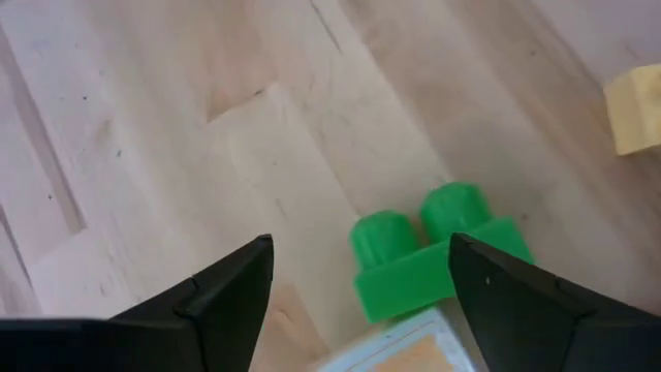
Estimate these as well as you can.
Which way is the yellow brick @ 635,93, left or right of the gripper jaws? Answer in a sentence.
I'm going with right.
Determine how far the end effector tips are from the green two-stud brick @ 434,253. (Unit: metres) Answer in a sentence.
That's about 0.030 meters.
How far must I push the gripper forward so the fingertips line up with the yellow brick @ 635,93 in metres? Tell me briefly.
Roughly 0.040 meters ahead of the tips.
Need the vertical delta between the gripper's pointing axis and the yellow brick @ 635,93 in end-effector coordinates. (Unit: metres) Tell me briefly.
Approximately 0.046 meters up.
